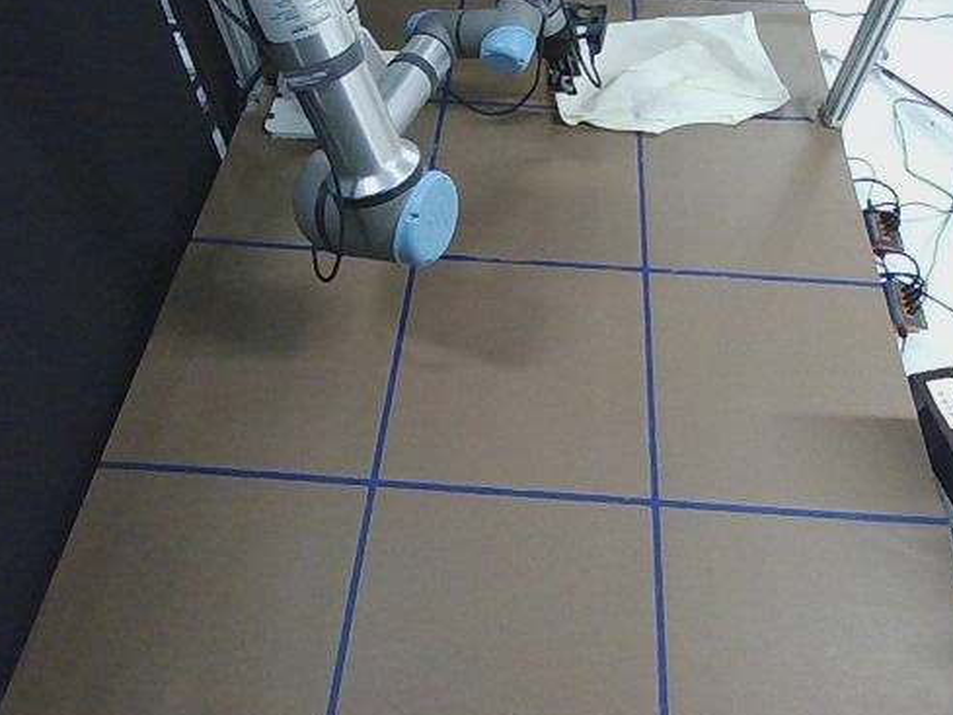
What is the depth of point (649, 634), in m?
0.907
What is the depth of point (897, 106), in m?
1.627
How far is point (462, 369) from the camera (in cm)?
112.3
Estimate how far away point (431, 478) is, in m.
1.023
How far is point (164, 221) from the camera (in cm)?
126.6
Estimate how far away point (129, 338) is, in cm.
117.4
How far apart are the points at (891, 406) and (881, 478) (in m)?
0.120
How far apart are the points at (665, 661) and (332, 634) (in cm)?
41.8
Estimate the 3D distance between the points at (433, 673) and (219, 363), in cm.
56.1
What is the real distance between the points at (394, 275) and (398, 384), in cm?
20.6
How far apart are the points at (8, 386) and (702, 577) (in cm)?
92.0
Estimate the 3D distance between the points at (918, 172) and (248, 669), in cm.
150.6
